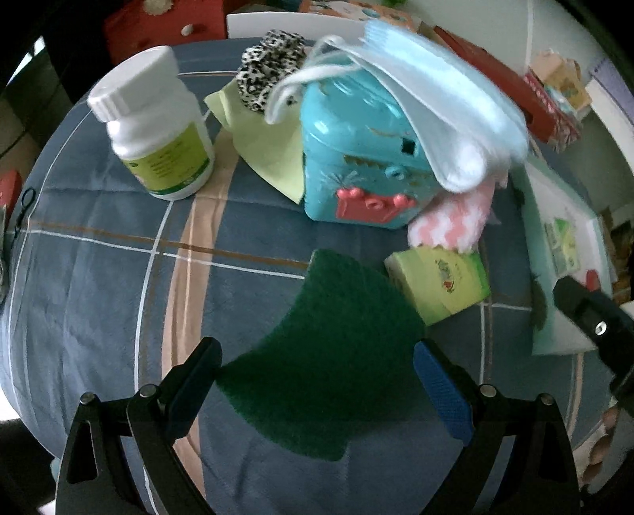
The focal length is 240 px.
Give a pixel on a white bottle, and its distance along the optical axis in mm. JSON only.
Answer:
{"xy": [154, 122], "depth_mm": 94}

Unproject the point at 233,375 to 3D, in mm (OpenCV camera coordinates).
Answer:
(-36, 45, 96)

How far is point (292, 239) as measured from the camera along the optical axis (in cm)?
14.3

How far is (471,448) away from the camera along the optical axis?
0.04m

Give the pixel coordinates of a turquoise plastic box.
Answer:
(356,158)

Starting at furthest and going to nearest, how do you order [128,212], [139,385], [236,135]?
[236,135] → [128,212] → [139,385]

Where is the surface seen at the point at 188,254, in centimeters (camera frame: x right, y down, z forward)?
(-7.7, -1.1, 13.4)

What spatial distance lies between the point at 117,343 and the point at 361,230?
17.3 cm

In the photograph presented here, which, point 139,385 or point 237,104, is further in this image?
point 237,104

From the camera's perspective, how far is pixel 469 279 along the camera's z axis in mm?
128

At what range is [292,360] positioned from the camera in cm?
10.0

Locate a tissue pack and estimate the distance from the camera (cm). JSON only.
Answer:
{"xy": [440, 285], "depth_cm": 12.5}

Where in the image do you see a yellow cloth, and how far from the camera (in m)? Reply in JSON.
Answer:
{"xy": [265, 145], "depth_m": 0.159}

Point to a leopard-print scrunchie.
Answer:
[268, 63]

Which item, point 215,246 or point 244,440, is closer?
point 244,440

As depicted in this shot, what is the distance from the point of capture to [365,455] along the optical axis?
0.371 feet

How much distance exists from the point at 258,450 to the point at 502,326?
191 millimetres

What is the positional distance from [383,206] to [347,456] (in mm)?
143

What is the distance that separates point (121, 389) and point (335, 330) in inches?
5.48

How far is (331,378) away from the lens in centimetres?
10.1

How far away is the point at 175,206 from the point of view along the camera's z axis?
141 mm

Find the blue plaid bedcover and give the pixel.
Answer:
[99,278]

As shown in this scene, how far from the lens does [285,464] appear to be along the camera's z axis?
0.11 meters
